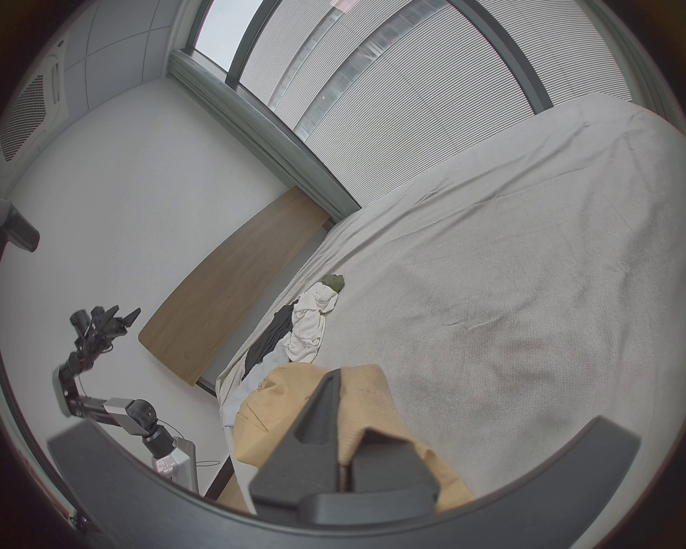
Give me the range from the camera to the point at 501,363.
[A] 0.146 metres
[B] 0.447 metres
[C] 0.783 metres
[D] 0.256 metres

[A]

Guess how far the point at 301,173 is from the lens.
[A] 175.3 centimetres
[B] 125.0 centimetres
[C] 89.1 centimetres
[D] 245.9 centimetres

[B]

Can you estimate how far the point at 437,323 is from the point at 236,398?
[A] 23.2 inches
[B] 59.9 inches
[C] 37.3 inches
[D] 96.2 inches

[A]

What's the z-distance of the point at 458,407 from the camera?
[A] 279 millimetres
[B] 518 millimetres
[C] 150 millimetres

[C]

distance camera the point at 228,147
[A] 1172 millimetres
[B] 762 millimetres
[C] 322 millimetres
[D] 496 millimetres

[A]

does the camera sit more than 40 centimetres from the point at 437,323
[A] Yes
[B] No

[B]

